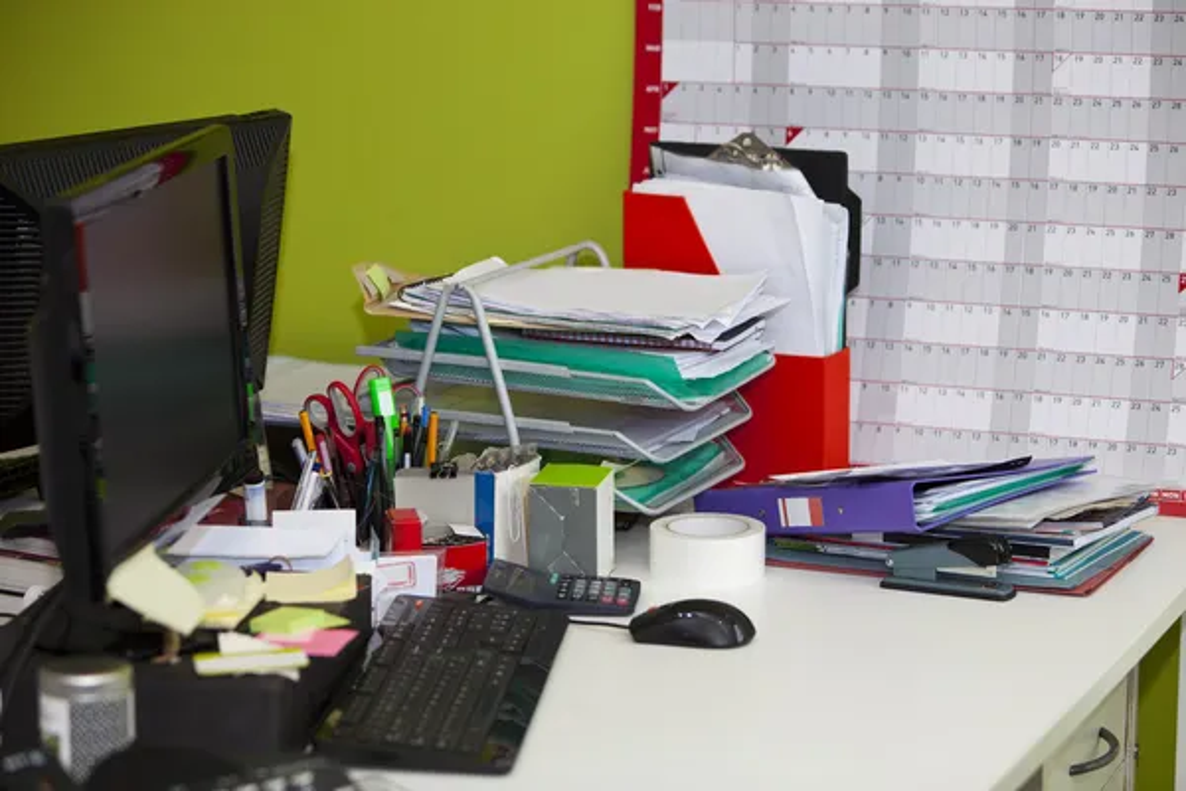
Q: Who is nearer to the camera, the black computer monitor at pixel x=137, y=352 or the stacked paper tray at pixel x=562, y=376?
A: black computer monitor
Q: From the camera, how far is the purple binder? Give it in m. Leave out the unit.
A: 2.33
